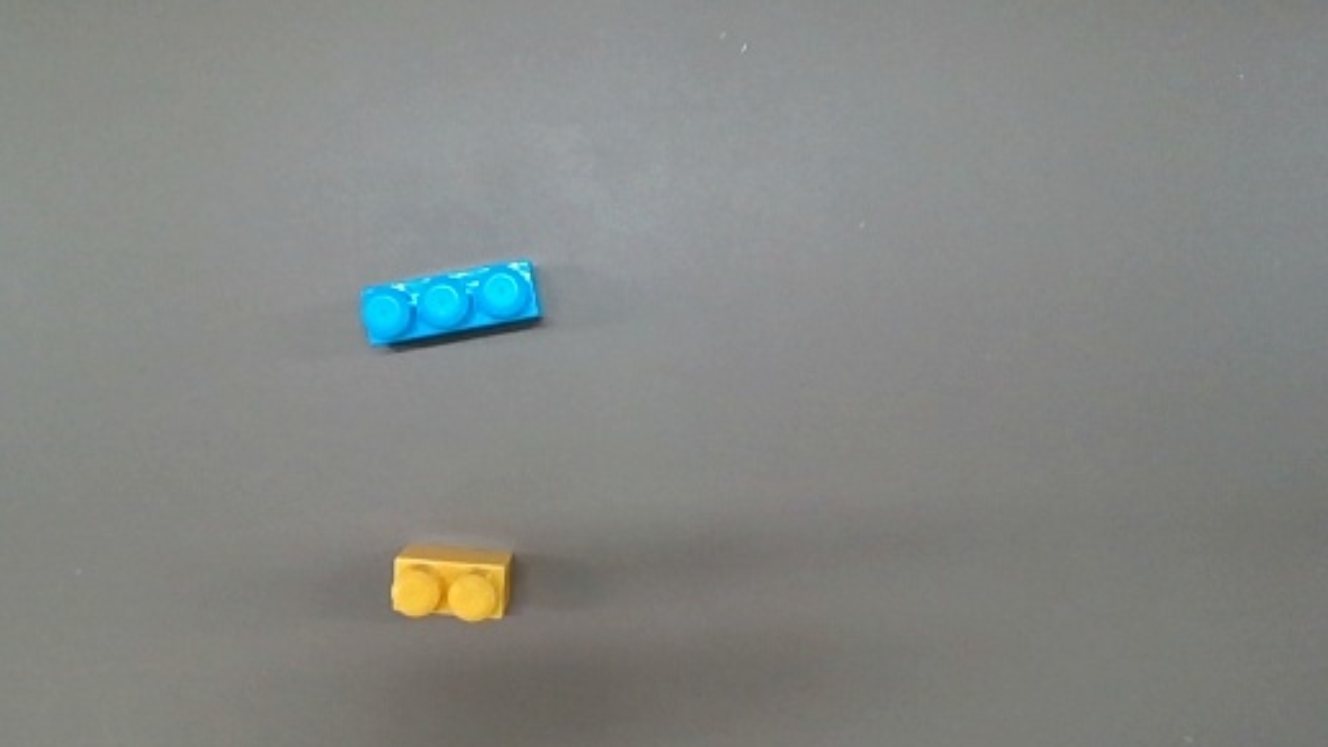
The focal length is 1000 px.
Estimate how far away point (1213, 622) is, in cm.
57.8
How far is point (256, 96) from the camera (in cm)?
57.0
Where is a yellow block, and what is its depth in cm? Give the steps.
Location: (461, 583)
Edges: (395, 579), (508, 586)
Size in pixels = √((508 − 395)² + (586 − 579)²) = 113 px
Actual size ≈ 6.2 cm
Distance = focal length × actual size ÷ size in pixels = 1000 × 6.2 ÷ 113 = 54.9 cm
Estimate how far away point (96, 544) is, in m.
0.60
